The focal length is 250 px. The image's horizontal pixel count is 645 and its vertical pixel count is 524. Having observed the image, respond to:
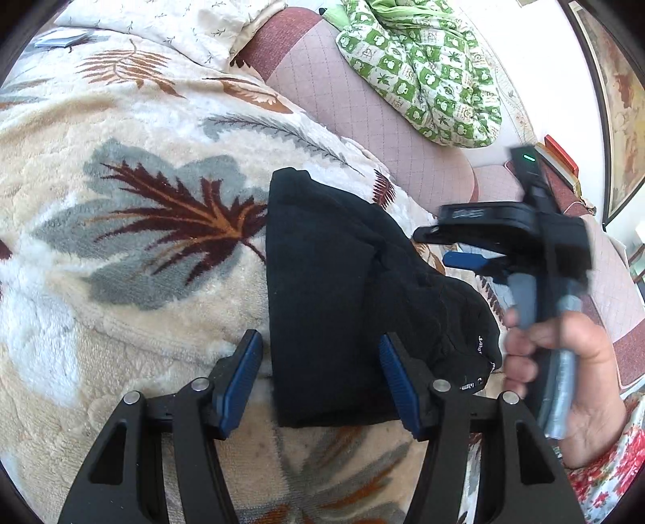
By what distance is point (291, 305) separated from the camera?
4.84 inches

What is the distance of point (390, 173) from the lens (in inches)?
20.59

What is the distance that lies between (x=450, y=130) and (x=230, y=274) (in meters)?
0.490

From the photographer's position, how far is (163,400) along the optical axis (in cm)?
6.3

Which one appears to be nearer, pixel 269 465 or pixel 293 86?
pixel 269 465

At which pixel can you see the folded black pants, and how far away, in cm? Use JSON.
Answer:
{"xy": [355, 290], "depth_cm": 14.6}

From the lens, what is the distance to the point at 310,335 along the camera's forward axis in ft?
0.389

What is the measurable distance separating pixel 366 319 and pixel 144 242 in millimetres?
127

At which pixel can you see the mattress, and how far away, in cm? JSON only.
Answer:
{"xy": [355, 120], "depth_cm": 43.2}

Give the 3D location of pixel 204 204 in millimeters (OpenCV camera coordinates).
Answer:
(-70, -40, 133)

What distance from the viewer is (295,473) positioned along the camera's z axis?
0.083m

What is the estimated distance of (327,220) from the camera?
16.9 cm

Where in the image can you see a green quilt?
(423, 68)

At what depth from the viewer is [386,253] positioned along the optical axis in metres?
0.203

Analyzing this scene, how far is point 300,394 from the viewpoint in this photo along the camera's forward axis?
0.332 ft

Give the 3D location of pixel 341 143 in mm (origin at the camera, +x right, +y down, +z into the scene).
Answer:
(37, -234, 410)

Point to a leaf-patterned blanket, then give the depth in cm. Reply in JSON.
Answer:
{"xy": [141, 210], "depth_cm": 10.0}

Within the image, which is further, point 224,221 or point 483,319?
point 483,319

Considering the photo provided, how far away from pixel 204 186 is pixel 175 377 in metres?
0.115

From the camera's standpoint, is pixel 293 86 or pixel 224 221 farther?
pixel 293 86

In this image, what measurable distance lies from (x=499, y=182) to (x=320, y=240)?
93.8 cm
